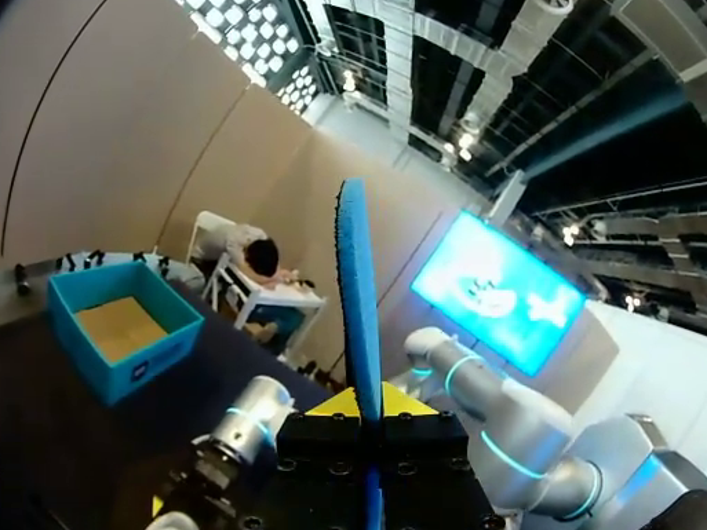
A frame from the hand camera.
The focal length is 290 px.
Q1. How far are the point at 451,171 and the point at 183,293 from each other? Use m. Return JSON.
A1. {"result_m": 8.00}

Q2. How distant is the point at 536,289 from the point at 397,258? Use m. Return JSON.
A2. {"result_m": 1.09}

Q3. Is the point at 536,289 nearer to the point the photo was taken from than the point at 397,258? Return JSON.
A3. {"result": true}

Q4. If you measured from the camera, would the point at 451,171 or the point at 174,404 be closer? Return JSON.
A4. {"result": "point at 174,404"}

